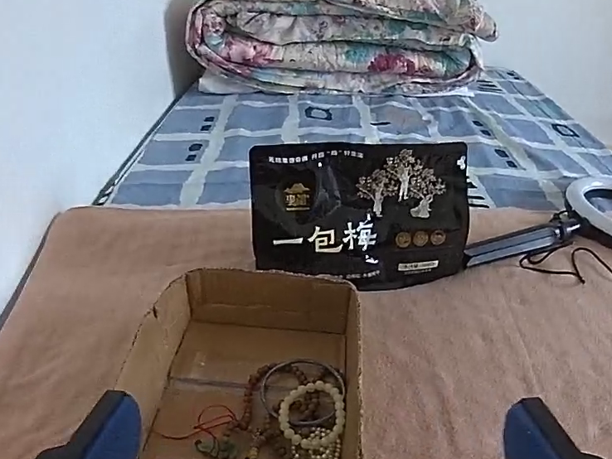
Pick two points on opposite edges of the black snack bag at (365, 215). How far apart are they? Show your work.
Real size ≈ 23.3 cm
Edges: (252, 215), (468, 215)
Size in pixels = 468 - 252 = 216 px
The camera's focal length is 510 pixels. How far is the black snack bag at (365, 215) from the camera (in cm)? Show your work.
Depth = focal length * real size / size in pixels = 510 * 23.3 / 216 = 55.0 cm
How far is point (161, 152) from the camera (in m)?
0.90
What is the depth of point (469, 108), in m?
1.14
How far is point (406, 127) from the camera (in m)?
1.01
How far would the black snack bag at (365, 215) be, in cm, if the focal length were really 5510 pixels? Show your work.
Depth = focal length * real size / size in pixels = 5510 * 23.3 / 216 = 594.4 cm
